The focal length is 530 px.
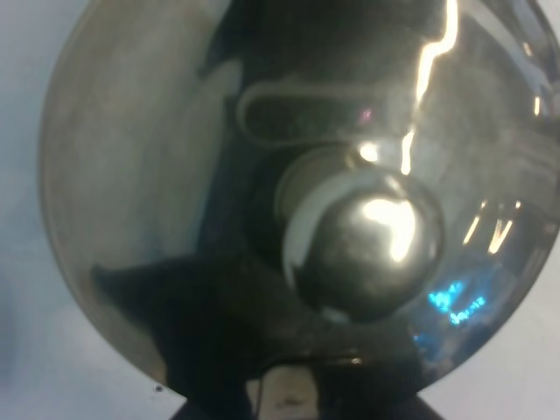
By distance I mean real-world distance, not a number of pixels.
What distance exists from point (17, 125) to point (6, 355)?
0.094 metres

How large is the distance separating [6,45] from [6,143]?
1.34 inches

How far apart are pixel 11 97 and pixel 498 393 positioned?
0.229 metres

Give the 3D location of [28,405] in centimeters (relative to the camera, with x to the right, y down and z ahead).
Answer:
(-10.7, 8.0, 22.2)

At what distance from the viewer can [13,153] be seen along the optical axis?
19.5cm

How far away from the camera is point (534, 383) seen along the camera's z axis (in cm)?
23.3

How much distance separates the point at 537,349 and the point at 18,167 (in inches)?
8.70

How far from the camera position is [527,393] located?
23.4cm

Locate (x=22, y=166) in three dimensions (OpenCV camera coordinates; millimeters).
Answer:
(-96, -17, 196)

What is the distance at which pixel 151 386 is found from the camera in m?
0.224

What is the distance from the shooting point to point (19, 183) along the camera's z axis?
0.198 m

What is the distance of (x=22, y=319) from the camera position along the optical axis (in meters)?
0.213

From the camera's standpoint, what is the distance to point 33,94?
0.190 m

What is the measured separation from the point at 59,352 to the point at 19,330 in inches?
0.70

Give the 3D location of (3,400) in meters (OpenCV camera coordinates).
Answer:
(-0.116, 0.077, 0.221)

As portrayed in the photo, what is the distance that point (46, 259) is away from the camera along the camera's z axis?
0.206m

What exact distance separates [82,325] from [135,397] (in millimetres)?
38

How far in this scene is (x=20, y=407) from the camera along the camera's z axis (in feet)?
0.729
